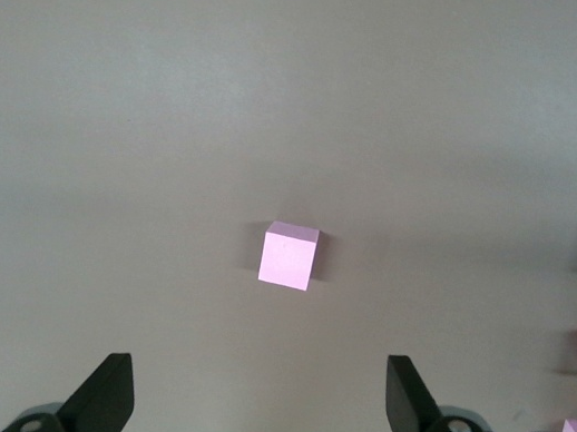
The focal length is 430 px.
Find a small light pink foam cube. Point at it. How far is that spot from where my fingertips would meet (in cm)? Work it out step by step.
Where the fingertips would meet: pixel (259, 380), depth ≈ 16.4 cm
Small light pink foam cube: pixel (289, 246), depth ≈ 51.1 cm
Ahead = object depth - fingertip depth = 51.1 - 16.4 = 34.7 cm
Right of the fingertips ≈ 1.3 cm
Down from the fingertips ≈ -2.8 cm
Total distance = √(ahead² + right² + down²) = √(34.7² + 1.3² + (-2.8)²) = 34.8 cm
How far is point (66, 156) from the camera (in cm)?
59.0
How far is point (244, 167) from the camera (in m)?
0.558
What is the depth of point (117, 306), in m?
0.631
